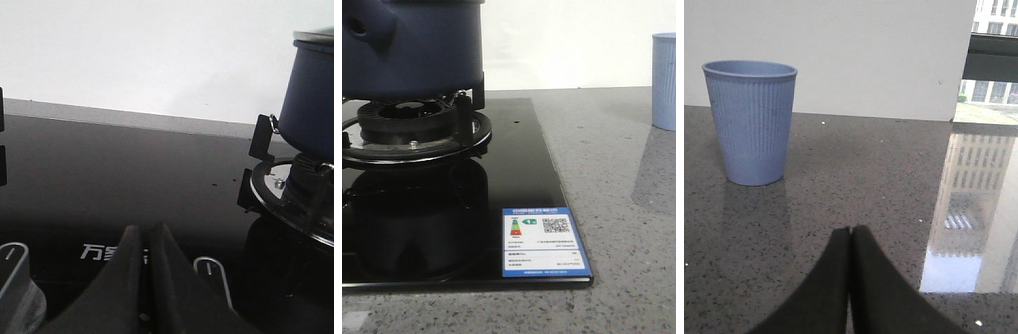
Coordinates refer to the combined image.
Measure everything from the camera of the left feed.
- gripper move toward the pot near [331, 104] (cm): right: 14.1, up: 1.5, forward: 15.6
